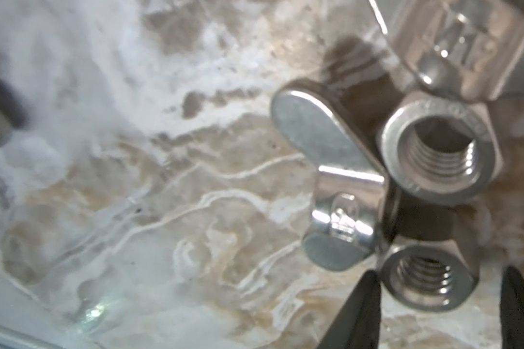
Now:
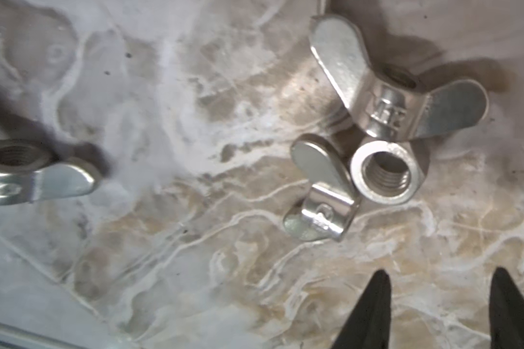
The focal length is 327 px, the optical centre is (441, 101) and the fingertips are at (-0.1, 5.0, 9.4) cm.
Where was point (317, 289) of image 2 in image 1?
[316, 298]
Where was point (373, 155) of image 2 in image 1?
[419, 121]
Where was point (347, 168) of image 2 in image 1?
[373, 139]
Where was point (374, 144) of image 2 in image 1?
[423, 104]
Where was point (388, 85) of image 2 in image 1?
out of view
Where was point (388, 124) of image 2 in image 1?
[460, 66]
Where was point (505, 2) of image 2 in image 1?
out of view
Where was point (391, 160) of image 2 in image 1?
[443, 133]
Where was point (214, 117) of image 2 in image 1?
[170, 48]
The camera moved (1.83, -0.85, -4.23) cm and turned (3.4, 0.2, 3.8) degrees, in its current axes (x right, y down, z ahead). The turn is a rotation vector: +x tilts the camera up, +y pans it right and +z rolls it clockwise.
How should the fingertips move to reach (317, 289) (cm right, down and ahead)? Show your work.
In image 1: (316, 298)
Lens distortion: small
Corrected for the turn = (316, 298) rotated by (-3.4, -0.2, -3.8) degrees = (324, 334)
Shift in y = 334 − 289 = 45 px
Pixels from centre = 334 − 101 = 233 px
Depth = (focal length × move down − pixels from centre × move ahead) / shift = (327 × (-0.85) − 233 × (-4.23)) / 45 = (-277.95 − (-985.59)) / 45 = 707.64 / 45 = 15.7 cm
Right of the camera ≈ -6.0 cm
Down from the camera ≈ 8.4 cm
From the fingertips = (right, down, depth) − fingertips = (-6.0, 8.4, 15.7) − (-0.1, 5.0, 9.4) = (-5.9, 3.4, 6.3) cm
Would closing now pinch that exact spot? no
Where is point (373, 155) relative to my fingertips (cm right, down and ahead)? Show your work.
In image 1: (419, 121)
Lens distortion: small
Corrected for the turn = (419, 121) rotated by (-3.4, -0.2, -3.8) degrees = (420, 142)
Shift in x = 420 − 373 = 47 px
Pixels from centre = 420 − 441 = -21 px
Depth = (focal length × move right − pixels from centre × move ahead) / shift = (327 × 1.83 − (-21) × (-4.23)) / 47 = (598.41 − 88.83) / 47 = 509.58 / 47 = 10.8 cm
Right of the camera = (x − centre x) × depth / focal length = (373 − 441) × 10.8 / 327 = -2.2 cm
Down from the camera = (y − centre y) × depth / focal length = (155 − 101) × 10.8 / 327 = 1.8 cm
From the fingertips = (right, down, depth) − fingertips = (-2.2, 1.8, 10.8) − (-0.1, 5.0, 9.4) = (-2.1, -3.2, 1.4) cm
Would closing now pinch that exact spot? no
